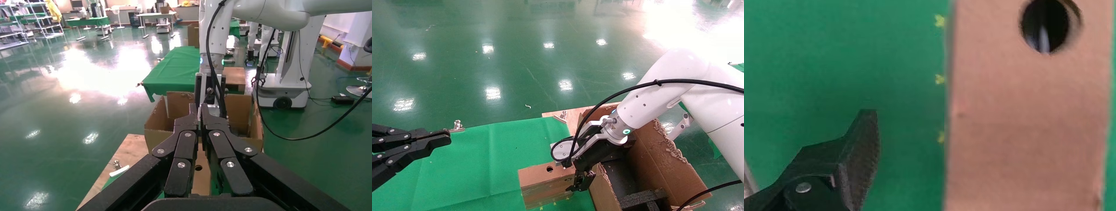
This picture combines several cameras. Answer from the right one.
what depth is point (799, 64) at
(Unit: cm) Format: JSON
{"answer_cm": 38.8}

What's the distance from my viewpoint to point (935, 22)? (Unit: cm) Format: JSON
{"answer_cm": 37.0}

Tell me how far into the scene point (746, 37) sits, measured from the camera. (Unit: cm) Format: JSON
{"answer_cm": 39.4}

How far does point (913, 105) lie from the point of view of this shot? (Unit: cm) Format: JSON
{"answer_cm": 37.2}

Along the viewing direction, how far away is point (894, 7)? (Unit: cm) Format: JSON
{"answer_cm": 37.4}

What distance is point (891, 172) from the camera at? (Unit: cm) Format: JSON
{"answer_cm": 37.5}

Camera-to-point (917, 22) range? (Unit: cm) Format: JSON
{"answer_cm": 37.2}

